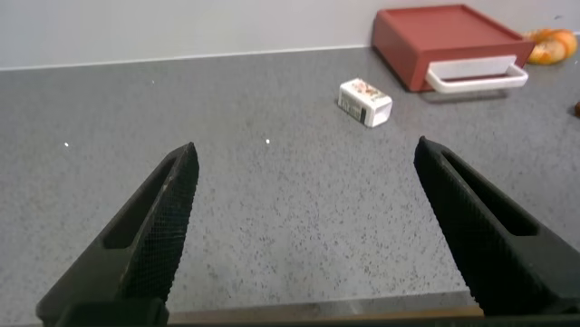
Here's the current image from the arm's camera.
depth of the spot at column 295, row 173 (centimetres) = 39
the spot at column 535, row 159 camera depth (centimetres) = 39
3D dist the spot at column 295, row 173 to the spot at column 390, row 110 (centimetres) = 19
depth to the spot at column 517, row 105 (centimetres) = 48
